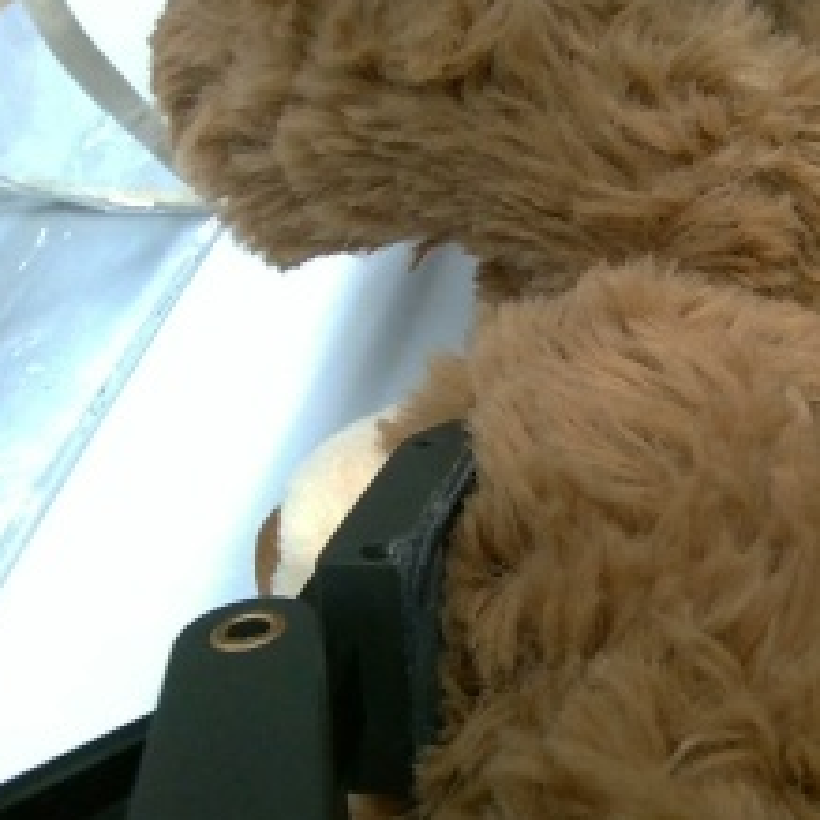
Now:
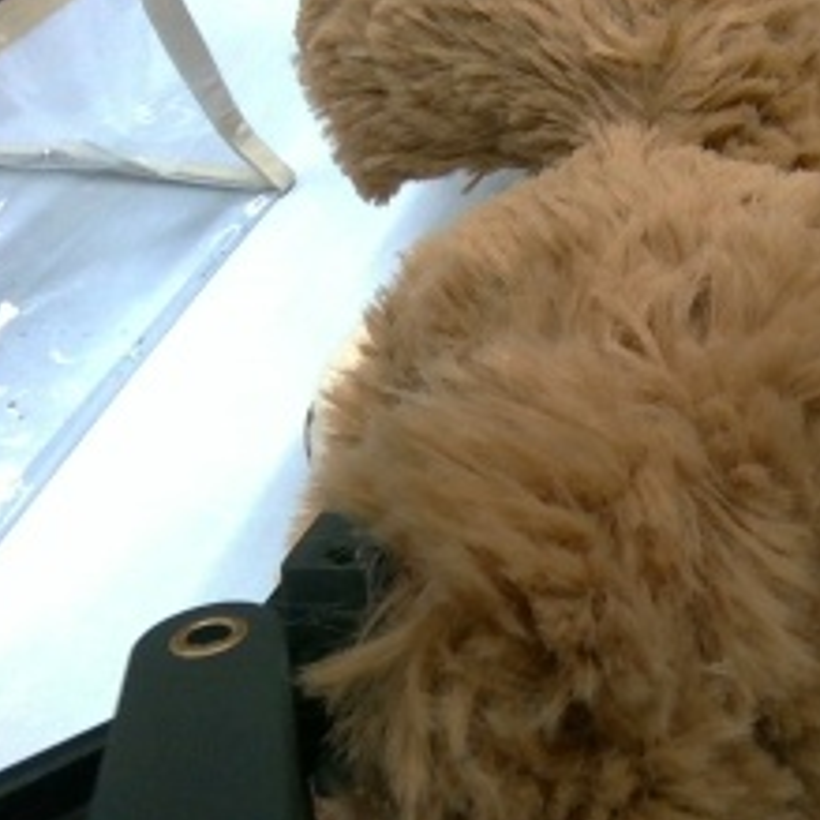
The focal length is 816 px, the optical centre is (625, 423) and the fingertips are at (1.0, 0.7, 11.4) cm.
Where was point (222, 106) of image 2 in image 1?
[155, 135]
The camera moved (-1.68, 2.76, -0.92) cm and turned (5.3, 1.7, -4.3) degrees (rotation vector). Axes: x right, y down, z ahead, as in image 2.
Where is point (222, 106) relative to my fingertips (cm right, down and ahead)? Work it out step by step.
Same point in image 1: (155, 135)
Lens distortion: small
Corrected for the turn = (155, 135) rotated by (-5.3, -1.7, 4.3) degrees = (157, 179)
Parallax in y = 179 - 106 = 73 px
Pixels from centre = 179 - 423 = -244 px
Depth = (focal length * move down - pixels from centre * move ahead) / parallax = (816 * 2.76 - (-244) * (-0.92)) / 73 = (2252.16 - 224.48) / 73 = 2027.68 / 73 = 27.8 cm
Right of the camera: about -13.9 cm
Down from the camera: about -10.9 cm
From the fingertips = (right, down, depth) - fingertips = (-13.9, -10.9, 27.8) - (1.0, 0.7, 11.4) = (-14.9, -11.6, 16.4) cm
Between the fingers? no
